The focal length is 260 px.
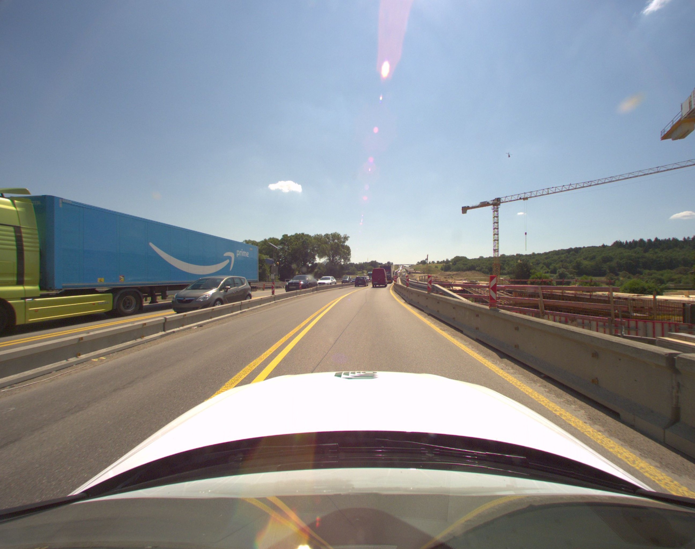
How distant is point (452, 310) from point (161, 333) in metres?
7.89

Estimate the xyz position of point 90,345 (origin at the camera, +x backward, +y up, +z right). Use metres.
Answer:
(-4.89, -1.34, -4.92)

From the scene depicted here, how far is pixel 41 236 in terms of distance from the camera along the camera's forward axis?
25.2 ft

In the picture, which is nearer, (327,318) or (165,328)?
(165,328)

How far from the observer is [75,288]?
337 inches

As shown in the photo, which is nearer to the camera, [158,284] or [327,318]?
[327,318]

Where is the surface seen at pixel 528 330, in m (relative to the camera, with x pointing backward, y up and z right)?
(-4.30, -0.94, 2.91)

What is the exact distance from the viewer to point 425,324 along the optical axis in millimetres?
7955

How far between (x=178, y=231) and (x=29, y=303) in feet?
20.3

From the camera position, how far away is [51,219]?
26.0ft

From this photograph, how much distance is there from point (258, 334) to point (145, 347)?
2357 millimetres

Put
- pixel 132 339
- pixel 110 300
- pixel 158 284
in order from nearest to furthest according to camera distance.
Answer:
pixel 132 339
pixel 110 300
pixel 158 284

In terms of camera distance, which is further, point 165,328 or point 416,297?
point 416,297

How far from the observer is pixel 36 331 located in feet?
25.1

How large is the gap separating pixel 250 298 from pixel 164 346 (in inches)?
310

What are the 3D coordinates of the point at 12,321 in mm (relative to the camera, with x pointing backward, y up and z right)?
(-7044, -1293, -9207)

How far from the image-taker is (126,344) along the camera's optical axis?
5.53 meters

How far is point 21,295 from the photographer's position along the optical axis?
7.53 m

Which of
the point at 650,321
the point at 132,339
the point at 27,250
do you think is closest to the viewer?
the point at 132,339

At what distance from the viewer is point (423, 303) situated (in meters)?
11.1

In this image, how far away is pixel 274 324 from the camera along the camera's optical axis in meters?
8.24

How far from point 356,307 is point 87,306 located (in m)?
9.91

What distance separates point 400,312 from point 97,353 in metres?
8.78
